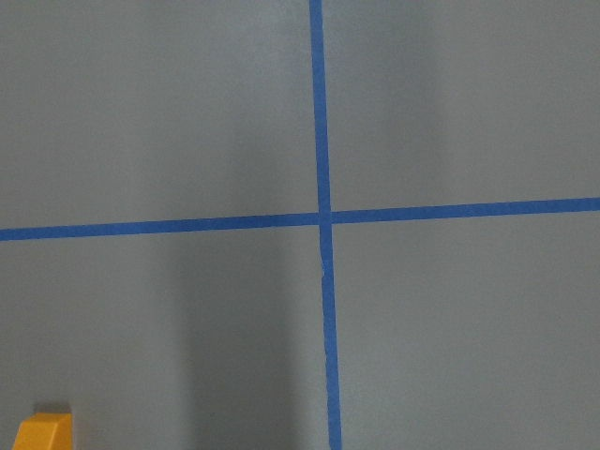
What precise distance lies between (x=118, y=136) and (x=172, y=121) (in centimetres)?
4.8

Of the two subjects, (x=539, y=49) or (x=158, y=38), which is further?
(x=158, y=38)

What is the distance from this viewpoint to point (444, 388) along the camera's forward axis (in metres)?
0.336

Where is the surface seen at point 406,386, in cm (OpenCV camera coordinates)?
(8.2, 12.7, 33.8)

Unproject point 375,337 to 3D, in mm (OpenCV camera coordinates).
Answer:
(58, 89, 341)

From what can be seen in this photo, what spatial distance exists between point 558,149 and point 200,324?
313 mm

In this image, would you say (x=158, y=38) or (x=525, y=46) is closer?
(x=525, y=46)

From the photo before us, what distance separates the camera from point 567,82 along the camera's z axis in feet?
1.094

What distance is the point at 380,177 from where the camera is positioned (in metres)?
0.343

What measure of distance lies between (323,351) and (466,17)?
28.6cm

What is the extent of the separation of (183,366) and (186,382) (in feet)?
0.045

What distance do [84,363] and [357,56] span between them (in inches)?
13.24

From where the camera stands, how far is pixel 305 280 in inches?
13.63

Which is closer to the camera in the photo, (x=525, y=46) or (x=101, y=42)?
(x=525, y=46)

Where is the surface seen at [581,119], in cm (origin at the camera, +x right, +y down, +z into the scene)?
(21.5, -8.0, 33.2)

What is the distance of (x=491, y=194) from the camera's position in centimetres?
33.6

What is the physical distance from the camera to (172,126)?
35.8cm

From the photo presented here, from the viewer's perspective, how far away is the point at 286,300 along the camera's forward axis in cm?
34.7

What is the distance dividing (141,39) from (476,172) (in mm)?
294

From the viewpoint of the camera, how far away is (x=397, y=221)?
1.120ft

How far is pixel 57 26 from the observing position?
0.369 meters
